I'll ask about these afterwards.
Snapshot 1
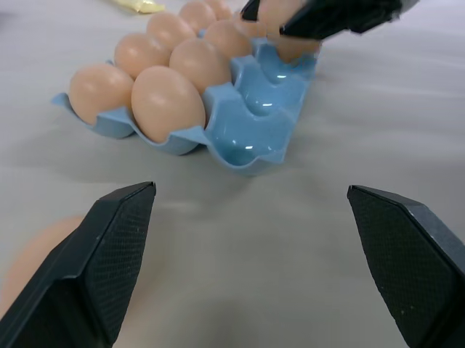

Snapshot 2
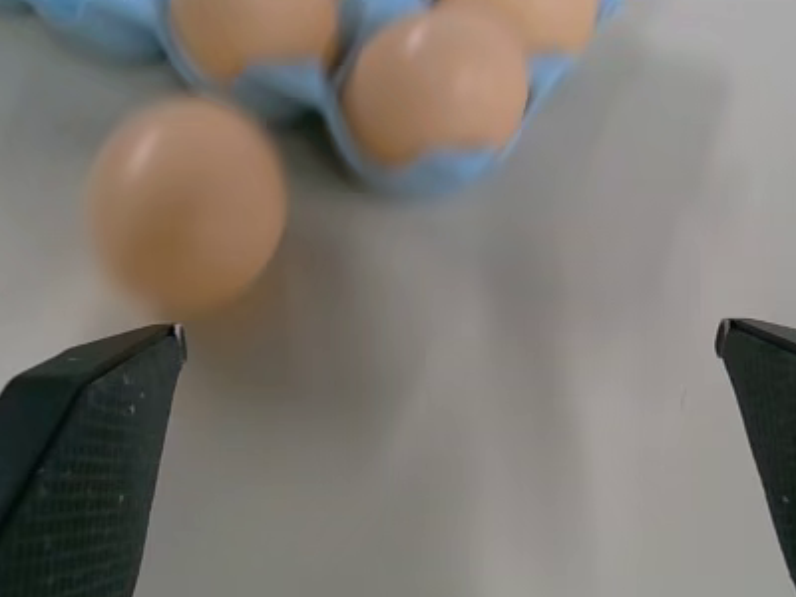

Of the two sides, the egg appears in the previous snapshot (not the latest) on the left.
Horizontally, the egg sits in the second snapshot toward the left.
